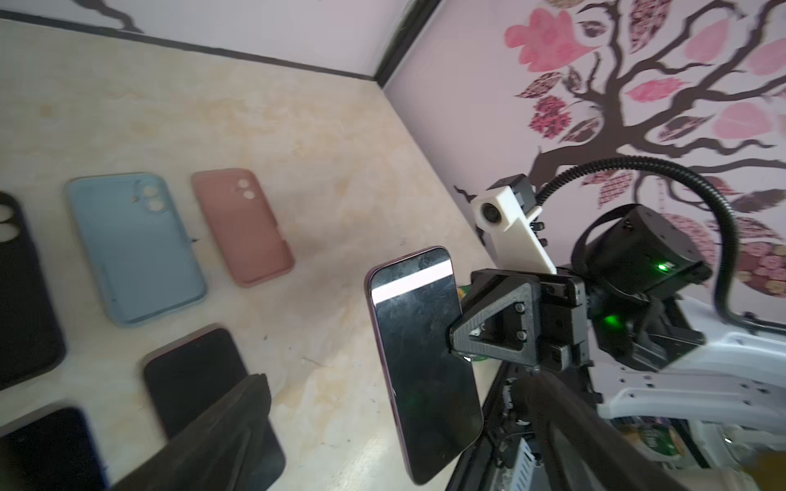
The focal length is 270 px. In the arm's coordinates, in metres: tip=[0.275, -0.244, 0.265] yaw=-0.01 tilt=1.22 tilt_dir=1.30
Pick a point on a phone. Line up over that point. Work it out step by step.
Phone: at (421, 353)
Spot straight below the gripper: (239, 442)
Gap right in the image: about 0.070 m
Gap up in the image: about 0.041 m
Image right, in the arm's axes = (cos(yaw), sin(yaw)) = (cos(-0.01), sin(-0.01)) = (1.000, -0.010)
Image up, in the arm's axes = (-sin(yaw), cos(yaw)) = (0.010, 1.000)
Move = gap right * image right + gap up * image up = 0.070 * (1.000, -0.010) + 0.041 * (0.010, 1.000) = (0.070, 0.040) m
Target = tip + move = (0.275, -0.244) + (0.070, 0.040) = (0.345, -0.204) m
Length of the move = sqrt(0.070^2 + 0.040^2) = 0.081 m
Lined up to begin with (within 0.02 m)? 0.081 >= 0.02, so no
